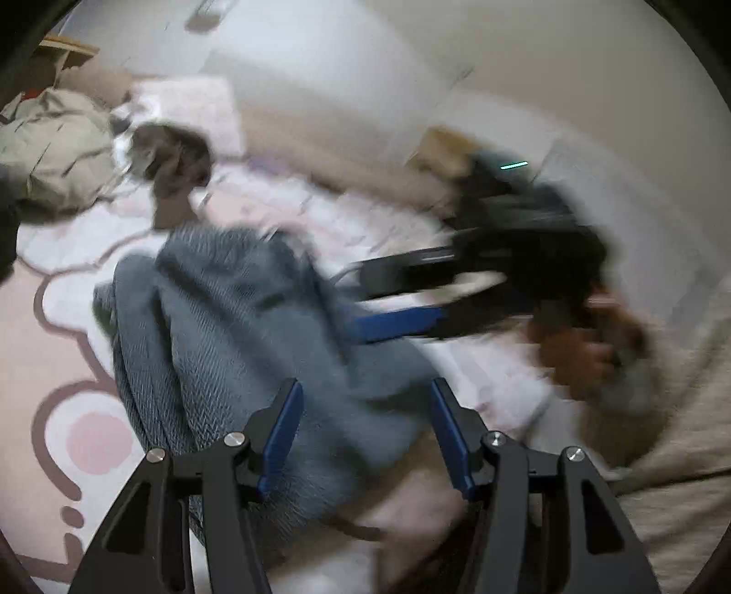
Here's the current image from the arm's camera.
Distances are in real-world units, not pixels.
Q1. Compute the norm of the vector from point (475,440) to point (394,212).
A1. 1173 mm

Q2. What's the camera depth reading for point (394,212)?
A2. 1144 mm

Q3. Compare the depth of point (424,153) and point (453,521). Which is farther?
A3. point (424,153)

Q4. What distance is point (454,144) from the camera at?
A4. 1634 mm

Q5. What's the distance to point (336,128) from the camera position?
A5. 1250 mm

Q6. Please estimate how far point (454,144) lies from point (424,153).
A6. 251 mm

Q7. At what distance from the camera does point (534,113) appear?
A7. 1045 mm

Q8. So how far away from us is point (475,440) in this picture?
A8. 73 mm

